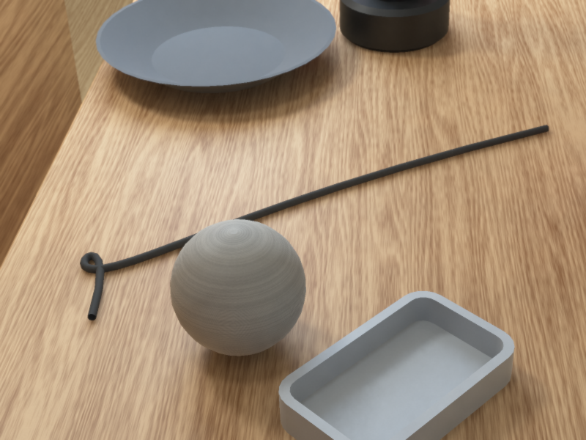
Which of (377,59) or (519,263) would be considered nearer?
(519,263)

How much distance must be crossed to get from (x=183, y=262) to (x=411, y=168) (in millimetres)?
212

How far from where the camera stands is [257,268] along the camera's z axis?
484 millimetres

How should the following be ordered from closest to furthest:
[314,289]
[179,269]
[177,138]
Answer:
[179,269]
[314,289]
[177,138]

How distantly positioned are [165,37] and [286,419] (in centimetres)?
42.6

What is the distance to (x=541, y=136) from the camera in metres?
0.686

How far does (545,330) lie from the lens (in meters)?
0.530

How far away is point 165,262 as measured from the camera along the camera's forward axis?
1.929 feet

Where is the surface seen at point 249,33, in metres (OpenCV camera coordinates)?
(-0.034, -0.146, 0.821)

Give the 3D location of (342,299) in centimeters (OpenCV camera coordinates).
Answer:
(2.6, 4.2, 55.6)

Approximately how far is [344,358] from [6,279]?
7.96 inches

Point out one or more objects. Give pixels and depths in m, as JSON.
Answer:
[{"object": "tray", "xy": [399, 375], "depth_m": 0.503}]

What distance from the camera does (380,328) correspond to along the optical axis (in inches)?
20.25

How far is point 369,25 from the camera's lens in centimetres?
78.3

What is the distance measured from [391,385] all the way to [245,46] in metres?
0.380

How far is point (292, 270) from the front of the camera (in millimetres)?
497

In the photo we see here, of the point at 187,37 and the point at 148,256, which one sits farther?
the point at 187,37

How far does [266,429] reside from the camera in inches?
18.95
